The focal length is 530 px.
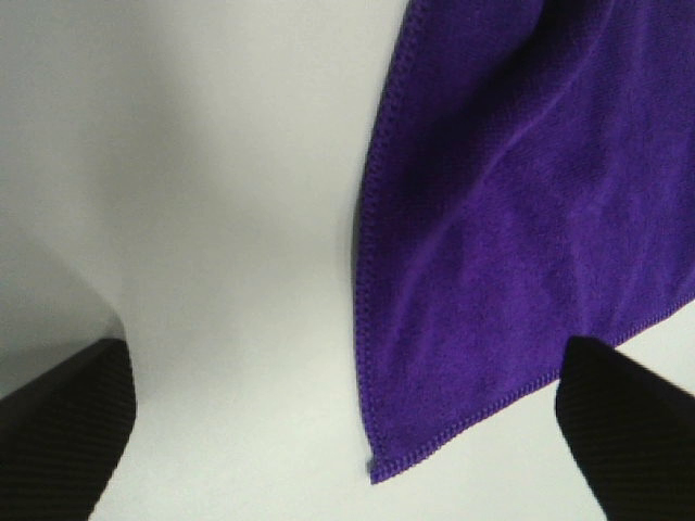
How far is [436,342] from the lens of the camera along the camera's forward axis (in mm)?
165

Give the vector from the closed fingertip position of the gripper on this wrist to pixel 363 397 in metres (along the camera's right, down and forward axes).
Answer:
(0.005, 0.015, 0.036)

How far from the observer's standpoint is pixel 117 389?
0.372 ft

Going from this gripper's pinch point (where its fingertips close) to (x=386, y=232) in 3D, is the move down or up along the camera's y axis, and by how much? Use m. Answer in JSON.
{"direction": "up", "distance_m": 0.033}

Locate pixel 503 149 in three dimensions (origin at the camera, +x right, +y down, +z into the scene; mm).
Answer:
(45, -25, 152)

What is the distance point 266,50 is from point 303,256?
0.050 m

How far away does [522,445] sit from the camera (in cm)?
20.5

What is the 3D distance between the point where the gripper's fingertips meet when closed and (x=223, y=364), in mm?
32

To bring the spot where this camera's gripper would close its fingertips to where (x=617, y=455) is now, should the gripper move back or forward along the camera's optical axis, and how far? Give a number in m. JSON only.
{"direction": "back", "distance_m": 0.021}

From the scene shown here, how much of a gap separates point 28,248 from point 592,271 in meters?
0.176

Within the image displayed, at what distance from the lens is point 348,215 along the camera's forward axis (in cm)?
13.9

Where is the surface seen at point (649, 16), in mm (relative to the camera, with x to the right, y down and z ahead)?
(97, -70, 173)

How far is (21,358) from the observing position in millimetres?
110

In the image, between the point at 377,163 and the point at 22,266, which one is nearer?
the point at 22,266

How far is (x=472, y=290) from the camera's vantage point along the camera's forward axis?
167 millimetres

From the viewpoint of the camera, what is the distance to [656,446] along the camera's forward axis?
8.9 centimetres

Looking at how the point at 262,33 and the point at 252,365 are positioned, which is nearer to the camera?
the point at 262,33

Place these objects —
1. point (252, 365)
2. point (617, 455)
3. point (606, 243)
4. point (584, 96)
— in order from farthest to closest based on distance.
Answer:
1. point (606, 243)
2. point (584, 96)
3. point (252, 365)
4. point (617, 455)

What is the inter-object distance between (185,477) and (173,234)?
0.064 meters

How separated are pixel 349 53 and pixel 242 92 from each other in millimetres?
28

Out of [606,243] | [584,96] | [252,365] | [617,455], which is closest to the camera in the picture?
[617,455]

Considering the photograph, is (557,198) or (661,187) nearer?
(557,198)

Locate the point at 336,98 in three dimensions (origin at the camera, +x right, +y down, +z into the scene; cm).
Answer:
(-0.2, -3.3, 12.8)

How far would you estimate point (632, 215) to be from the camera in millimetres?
198

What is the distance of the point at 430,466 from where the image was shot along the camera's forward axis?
0.181m

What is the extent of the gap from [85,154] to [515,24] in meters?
0.112
